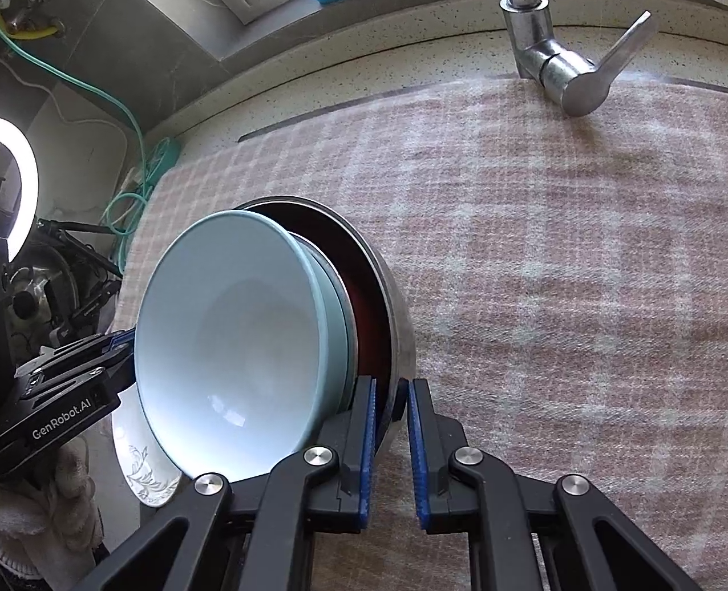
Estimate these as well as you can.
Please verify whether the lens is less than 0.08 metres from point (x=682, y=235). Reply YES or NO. NO
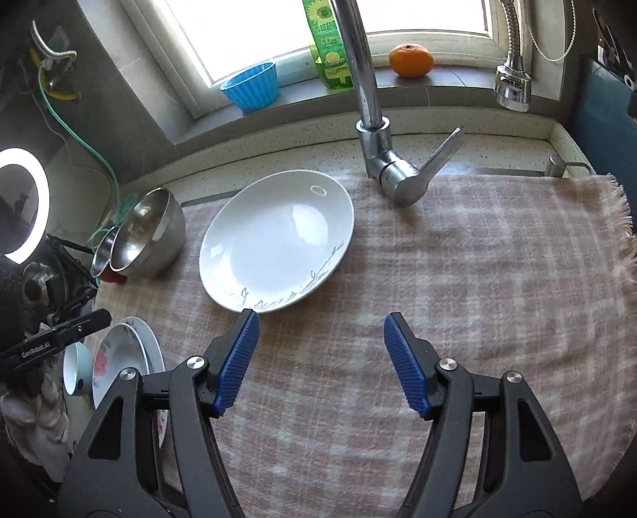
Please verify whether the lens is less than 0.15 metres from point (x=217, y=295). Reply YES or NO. NO
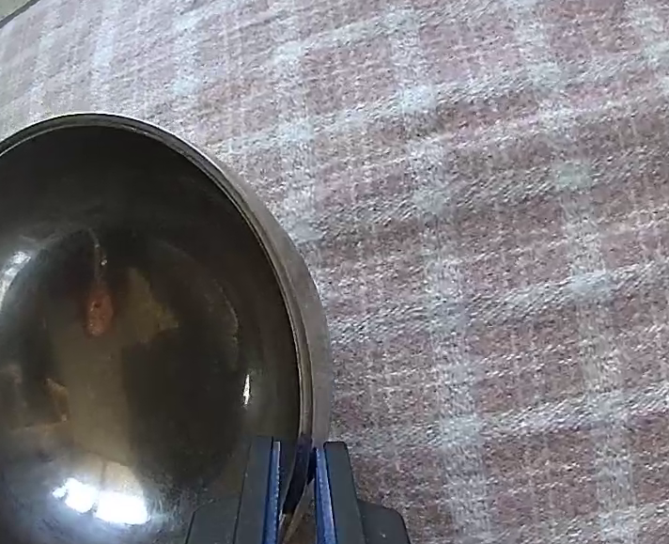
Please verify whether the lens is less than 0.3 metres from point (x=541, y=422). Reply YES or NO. YES
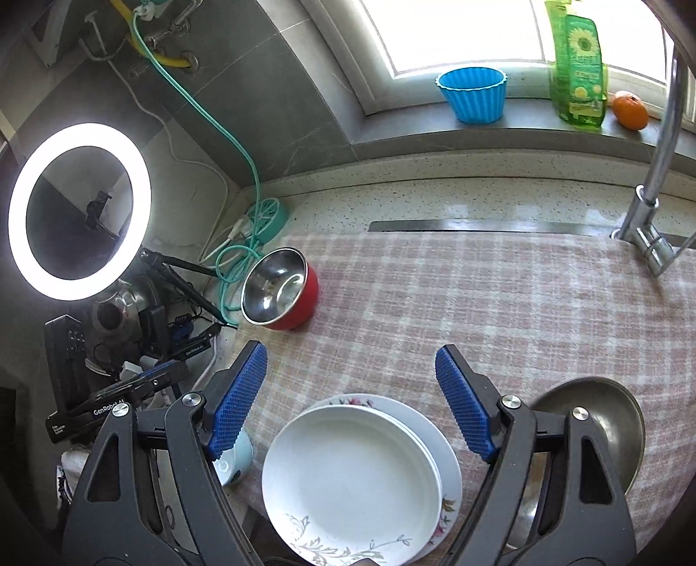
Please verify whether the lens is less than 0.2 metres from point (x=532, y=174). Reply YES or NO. NO
